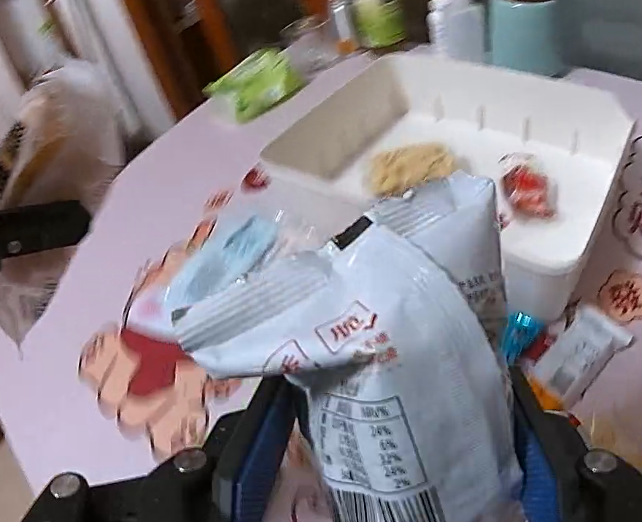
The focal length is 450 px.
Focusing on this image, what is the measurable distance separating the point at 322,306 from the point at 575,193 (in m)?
0.411

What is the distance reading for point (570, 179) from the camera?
16.13 inches

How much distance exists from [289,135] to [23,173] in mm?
333

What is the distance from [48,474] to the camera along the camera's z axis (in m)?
0.362

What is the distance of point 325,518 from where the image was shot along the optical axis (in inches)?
10.93

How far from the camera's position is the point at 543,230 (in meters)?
0.378

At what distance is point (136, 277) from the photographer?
0.510 metres

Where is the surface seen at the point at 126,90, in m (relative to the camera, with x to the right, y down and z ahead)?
(-0.807, -0.671, 1.588)

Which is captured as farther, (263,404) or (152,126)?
(152,126)

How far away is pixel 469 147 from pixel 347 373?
468mm

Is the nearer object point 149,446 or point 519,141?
point 149,446

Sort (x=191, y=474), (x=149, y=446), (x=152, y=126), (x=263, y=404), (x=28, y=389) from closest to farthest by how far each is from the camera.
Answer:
(x=191, y=474) < (x=263, y=404) < (x=149, y=446) < (x=28, y=389) < (x=152, y=126)

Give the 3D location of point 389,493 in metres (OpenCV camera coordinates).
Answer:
(0.012, 0.044, 0.076)

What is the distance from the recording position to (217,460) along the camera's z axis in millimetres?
79

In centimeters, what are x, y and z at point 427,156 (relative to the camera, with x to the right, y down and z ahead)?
(10.9, -10.9, 44.5)

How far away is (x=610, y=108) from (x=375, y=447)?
44.3cm

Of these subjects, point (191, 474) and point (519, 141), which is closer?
point (191, 474)

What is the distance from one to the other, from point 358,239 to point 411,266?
1.5 cm

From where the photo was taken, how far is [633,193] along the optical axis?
0.375 metres

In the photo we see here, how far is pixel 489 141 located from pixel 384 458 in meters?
0.483

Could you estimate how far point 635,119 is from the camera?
0.448 metres

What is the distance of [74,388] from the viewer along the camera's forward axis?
427mm

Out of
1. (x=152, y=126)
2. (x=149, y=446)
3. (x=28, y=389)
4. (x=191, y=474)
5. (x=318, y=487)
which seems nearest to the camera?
(x=191, y=474)
